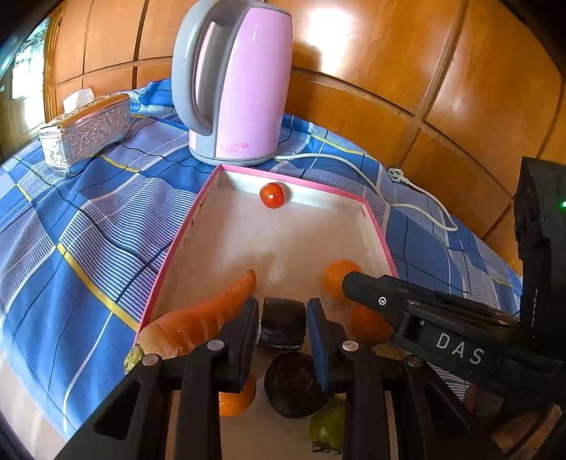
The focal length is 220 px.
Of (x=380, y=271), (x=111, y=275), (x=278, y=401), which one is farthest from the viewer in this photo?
(x=380, y=271)

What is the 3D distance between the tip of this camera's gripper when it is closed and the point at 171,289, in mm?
77

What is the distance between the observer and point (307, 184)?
250 mm

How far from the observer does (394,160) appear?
418 mm

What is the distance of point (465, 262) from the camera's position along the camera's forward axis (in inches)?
11.85

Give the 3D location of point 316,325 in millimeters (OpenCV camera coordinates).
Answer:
(16, 36, 93)

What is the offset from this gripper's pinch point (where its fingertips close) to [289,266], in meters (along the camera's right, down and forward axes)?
(0.008, -0.017, 0.063)

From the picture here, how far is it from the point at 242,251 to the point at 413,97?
1.492ft

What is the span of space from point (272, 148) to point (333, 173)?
10.0 cm

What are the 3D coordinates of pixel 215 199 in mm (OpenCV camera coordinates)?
(-70, -50, 221)

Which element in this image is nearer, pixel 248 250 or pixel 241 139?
pixel 248 250

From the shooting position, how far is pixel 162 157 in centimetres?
27.6

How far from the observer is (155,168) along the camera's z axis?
255mm

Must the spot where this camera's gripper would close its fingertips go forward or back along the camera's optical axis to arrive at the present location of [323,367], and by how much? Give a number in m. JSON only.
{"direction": "back", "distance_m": 0.059}

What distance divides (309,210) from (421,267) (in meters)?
0.18

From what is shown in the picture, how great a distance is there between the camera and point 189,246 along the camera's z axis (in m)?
0.17

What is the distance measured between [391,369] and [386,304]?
1.77 inches

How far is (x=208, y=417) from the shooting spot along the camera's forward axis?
0.04m

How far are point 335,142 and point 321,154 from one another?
85 mm

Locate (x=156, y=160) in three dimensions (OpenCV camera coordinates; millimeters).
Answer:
(-186, -129, 269)

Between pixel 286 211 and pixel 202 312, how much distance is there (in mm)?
161

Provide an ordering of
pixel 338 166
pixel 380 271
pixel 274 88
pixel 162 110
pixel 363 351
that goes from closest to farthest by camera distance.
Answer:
pixel 363 351, pixel 380 271, pixel 274 88, pixel 338 166, pixel 162 110

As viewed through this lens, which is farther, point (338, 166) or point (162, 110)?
point (162, 110)

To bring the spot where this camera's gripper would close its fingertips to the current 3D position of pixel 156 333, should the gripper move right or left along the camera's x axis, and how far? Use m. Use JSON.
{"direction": "left", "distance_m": 0.061}

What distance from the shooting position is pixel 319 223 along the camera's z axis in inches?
9.62

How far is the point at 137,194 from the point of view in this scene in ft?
0.70
